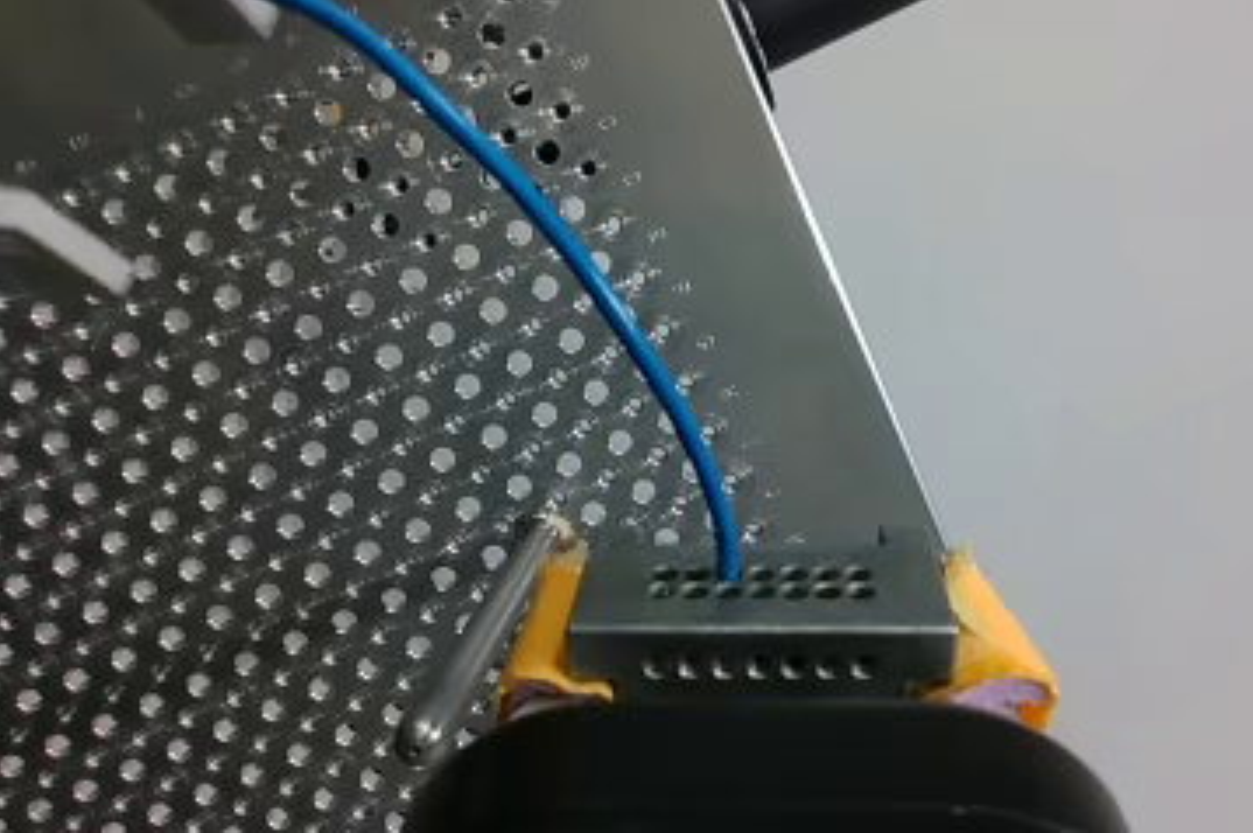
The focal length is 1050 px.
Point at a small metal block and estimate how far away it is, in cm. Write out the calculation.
Location: (834, 621)
Endpoints: (571, 620), (949, 613)
Apparent size = √((949 − 571)² + (620 − 613)²) = 378 px
True size ≈ 4.0 cm
Depth = focal length × true size ÷ apparent size = 1050 × 4.0 ÷ 378 = 11.1 cm
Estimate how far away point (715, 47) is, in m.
0.348
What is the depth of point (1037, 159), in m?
0.375
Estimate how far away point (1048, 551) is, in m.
0.392
